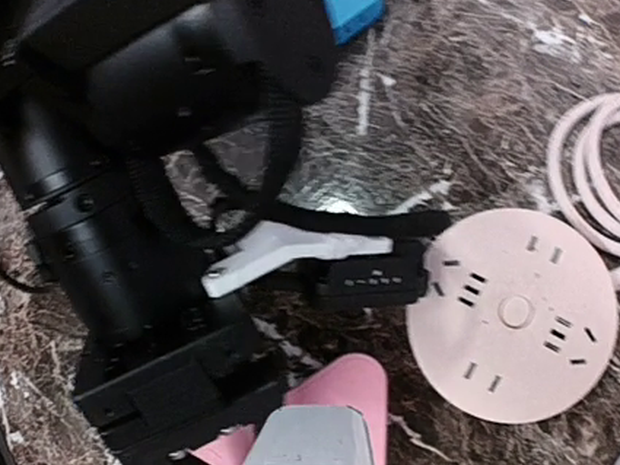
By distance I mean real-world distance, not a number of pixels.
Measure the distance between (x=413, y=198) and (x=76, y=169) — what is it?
18.1cm

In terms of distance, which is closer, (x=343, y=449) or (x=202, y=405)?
(x=343, y=449)

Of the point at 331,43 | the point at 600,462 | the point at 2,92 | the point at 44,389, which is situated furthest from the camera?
the point at 44,389

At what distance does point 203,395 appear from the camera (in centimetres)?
15.0

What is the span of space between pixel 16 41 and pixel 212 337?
0.329ft

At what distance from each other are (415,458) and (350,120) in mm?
194

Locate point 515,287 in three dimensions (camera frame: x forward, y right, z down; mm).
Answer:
(213, 94, 24)

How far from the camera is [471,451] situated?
0.22 m

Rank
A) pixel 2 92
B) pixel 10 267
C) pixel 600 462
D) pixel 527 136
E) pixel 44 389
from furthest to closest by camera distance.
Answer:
pixel 10 267 > pixel 44 389 > pixel 527 136 > pixel 600 462 > pixel 2 92

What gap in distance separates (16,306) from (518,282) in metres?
0.33

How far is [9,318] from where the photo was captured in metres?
0.32

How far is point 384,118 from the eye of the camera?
291 mm

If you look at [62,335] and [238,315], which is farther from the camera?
[62,335]

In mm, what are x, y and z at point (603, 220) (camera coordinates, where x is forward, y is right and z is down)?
(230, 152, -8)

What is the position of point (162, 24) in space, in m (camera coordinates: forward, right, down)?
(0.102, -0.032, -0.047)

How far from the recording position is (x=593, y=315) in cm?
20.0

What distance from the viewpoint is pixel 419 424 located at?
0.23 meters

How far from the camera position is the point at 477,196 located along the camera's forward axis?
26.2 centimetres

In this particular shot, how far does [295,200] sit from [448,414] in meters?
0.14

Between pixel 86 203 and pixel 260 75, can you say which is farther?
pixel 86 203

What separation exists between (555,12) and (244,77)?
0.28m

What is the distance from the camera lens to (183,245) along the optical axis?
17.0 cm

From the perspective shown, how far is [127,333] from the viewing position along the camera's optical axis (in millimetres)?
160
